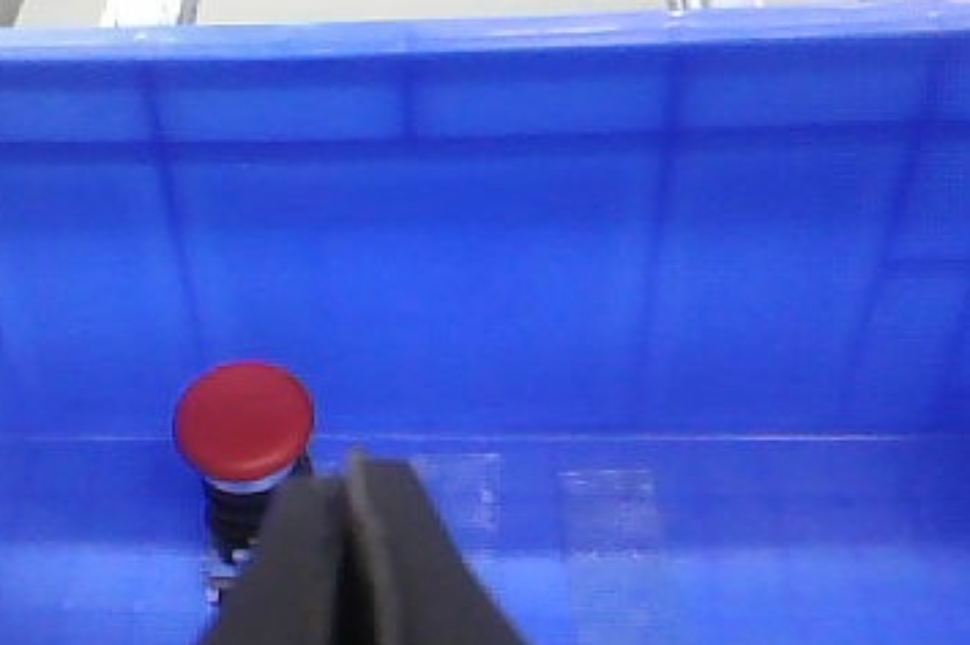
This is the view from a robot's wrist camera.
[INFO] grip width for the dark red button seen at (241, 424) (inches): 1.5
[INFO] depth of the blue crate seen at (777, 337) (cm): 41.1
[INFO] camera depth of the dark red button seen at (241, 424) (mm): 367
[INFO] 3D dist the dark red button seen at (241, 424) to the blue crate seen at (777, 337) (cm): 16.8
